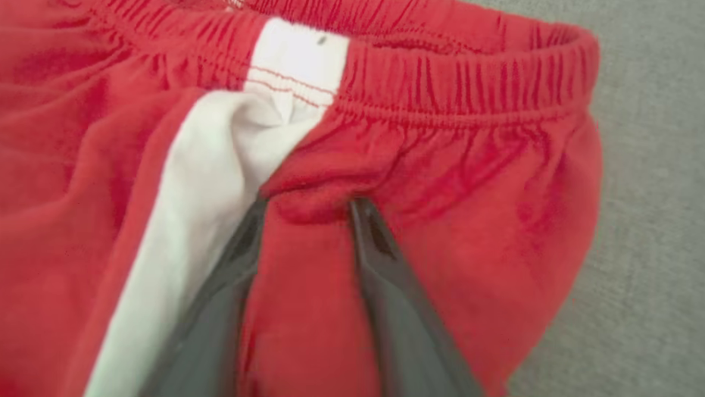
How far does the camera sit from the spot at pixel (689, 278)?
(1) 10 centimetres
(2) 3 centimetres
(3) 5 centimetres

1

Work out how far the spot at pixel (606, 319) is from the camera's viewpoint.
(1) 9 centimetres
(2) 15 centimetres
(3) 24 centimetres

1

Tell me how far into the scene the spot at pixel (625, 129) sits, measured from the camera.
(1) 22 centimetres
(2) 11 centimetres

2

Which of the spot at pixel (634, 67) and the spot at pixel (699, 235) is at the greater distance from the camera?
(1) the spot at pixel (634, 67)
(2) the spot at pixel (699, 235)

1

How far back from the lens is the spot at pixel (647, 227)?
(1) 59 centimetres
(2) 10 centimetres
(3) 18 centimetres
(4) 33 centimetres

2

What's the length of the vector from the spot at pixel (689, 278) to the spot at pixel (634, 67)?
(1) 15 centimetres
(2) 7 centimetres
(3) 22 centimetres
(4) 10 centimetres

2

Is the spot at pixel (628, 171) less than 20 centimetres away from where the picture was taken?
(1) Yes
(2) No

1

